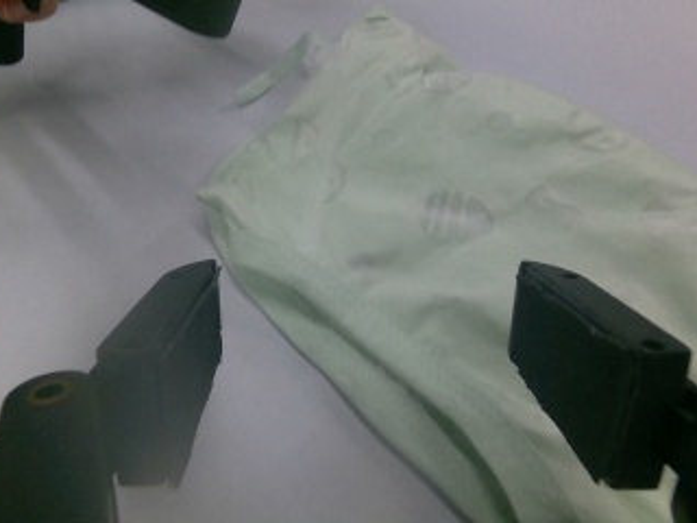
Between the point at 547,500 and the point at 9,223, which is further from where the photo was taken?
the point at 9,223

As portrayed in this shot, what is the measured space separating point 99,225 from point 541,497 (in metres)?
0.166

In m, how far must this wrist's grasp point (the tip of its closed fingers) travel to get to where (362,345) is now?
0.030

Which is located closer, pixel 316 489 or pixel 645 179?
pixel 316 489

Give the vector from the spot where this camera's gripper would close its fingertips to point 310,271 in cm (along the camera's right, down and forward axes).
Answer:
(-1.5, -0.3, 4.1)

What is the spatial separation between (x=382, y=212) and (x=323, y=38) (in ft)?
0.418

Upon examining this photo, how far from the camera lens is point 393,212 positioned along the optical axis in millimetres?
162

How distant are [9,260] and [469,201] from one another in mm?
166

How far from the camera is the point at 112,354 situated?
0.064 metres

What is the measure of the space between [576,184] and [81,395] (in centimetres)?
16.0

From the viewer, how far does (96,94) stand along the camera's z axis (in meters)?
0.225

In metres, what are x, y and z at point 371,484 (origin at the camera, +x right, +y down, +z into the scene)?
(0.005, 0.055, 0.117)

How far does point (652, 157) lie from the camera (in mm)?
168

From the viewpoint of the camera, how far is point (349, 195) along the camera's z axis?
163 mm

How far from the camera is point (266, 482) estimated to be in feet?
0.388

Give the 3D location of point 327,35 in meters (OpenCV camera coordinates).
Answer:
(-0.011, -0.117, 0.243)

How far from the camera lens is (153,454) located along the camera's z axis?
0.219 ft

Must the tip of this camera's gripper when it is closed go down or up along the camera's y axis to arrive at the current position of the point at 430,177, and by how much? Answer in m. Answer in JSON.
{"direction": "up", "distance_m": 0.036}

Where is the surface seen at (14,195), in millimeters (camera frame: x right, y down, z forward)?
(-137, -27, 186)

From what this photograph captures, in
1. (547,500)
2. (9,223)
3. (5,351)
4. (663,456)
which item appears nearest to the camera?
(663,456)

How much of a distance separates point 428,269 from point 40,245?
0.463 ft

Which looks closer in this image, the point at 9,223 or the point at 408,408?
the point at 408,408

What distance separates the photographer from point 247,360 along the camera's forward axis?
0.138 meters

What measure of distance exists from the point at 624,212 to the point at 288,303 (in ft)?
0.368

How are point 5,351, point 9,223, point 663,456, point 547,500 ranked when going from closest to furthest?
point 663,456
point 547,500
point 5,351
point 9,223

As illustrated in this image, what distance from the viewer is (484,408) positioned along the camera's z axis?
0.126 m

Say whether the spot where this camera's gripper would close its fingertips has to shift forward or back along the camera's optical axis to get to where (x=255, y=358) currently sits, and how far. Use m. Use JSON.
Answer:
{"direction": "forward", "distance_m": 0.025}
